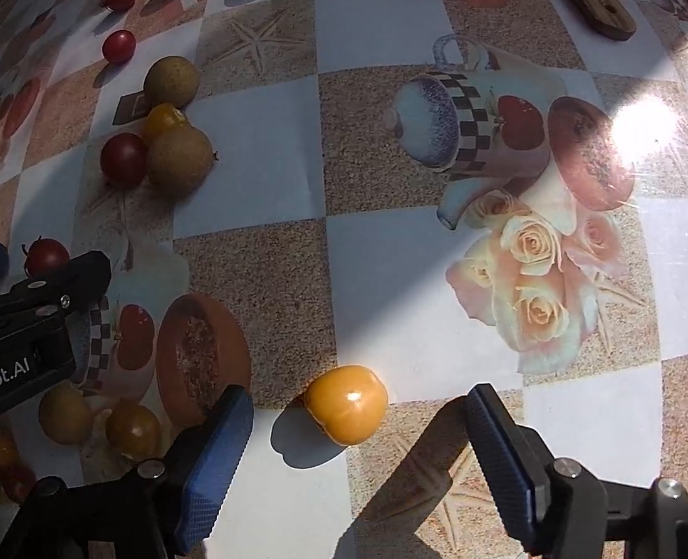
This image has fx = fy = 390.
Q1. What distance separates point (335, 222) from the camera? Report lengths in centimetres. A rough figure will do. Reply in plain English.
A1. It's roughly 13cm from the lens.

Q2. What distance separates point (155, 440) from the camera? Report lengths in centimetres. A rough figure will do. Reply in plain English.
A2. It's roughly 12cm from the lens.

Q3. What distance separates point (597, 248) from the camera? Report lengths in centimetres. A rough figure will do. Reply in plain English.
A3. It's roughly 12cm from the lens.

